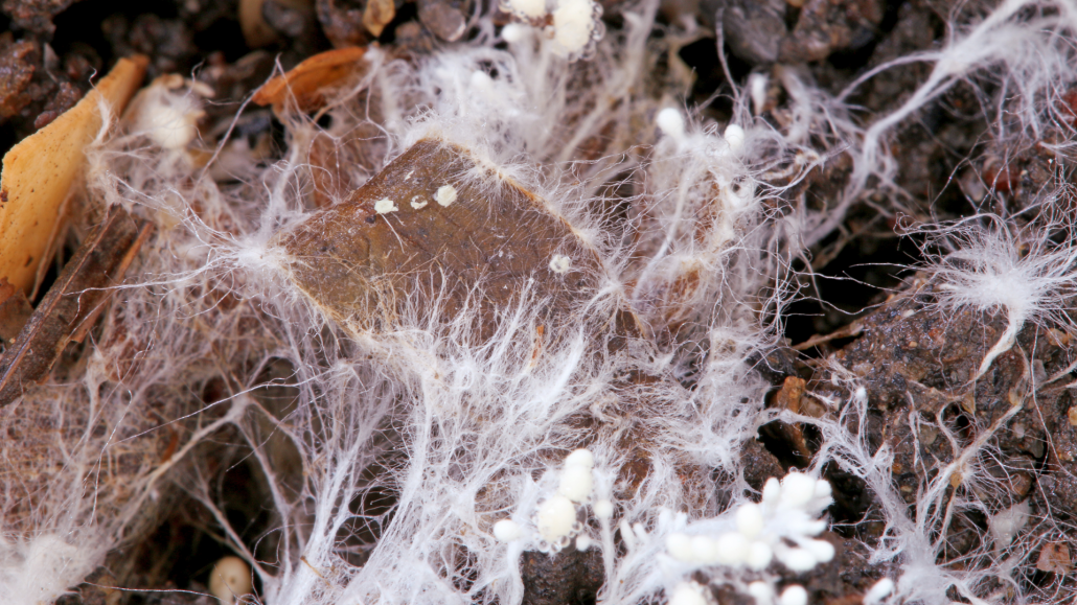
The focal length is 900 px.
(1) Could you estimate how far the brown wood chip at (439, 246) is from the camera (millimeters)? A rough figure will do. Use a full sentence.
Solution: The distance between the lens and the brown wood chip at (439, 246) is 39 mm.
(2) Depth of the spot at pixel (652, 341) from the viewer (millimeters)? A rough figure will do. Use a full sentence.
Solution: From the viewpoint of this photo, the spot at pixel (652, 341) is 42 mm away.
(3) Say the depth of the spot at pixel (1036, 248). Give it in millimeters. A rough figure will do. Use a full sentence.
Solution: The depth of the spot at pixel (1036, 248) is 40 mm.
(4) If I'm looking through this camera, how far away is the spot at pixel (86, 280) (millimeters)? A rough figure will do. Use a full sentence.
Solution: The distance between the lens and the spot at pixel (86, 280) is 43 mm.
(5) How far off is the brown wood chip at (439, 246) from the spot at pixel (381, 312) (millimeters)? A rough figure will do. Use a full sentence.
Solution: A straight line from the spot at pixel (381, 312) to the brown wood chip at (439, 246) would be 4 mm long.
